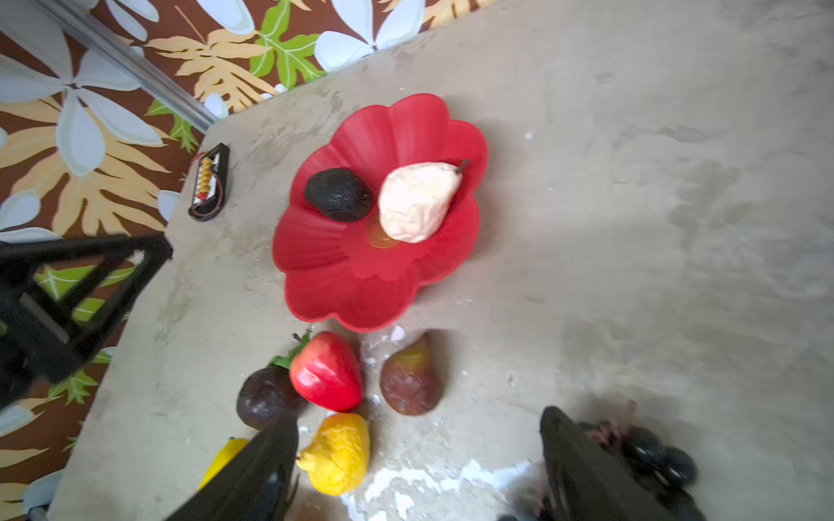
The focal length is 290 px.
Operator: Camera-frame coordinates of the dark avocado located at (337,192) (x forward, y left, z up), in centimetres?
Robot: 32.6, 8.8, 6.9
